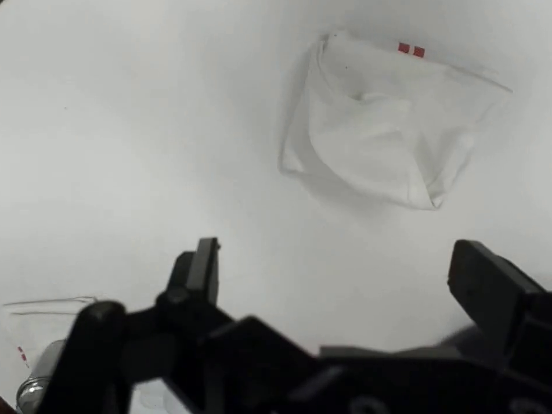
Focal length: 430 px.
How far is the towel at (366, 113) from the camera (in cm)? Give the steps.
True span ≈ 17.8 cm
Opposite edges: (302, 96), (473, 144)
Apparent span = sqrt((473 - 302)^2 + (144 - 96)^2) = 178 px
Depth = focal length * true span / apparent span = 430 * 17.8 / 178 = 43.0 cm
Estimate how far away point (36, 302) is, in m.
0.577
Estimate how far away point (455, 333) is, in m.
0.567
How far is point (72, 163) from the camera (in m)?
0.480
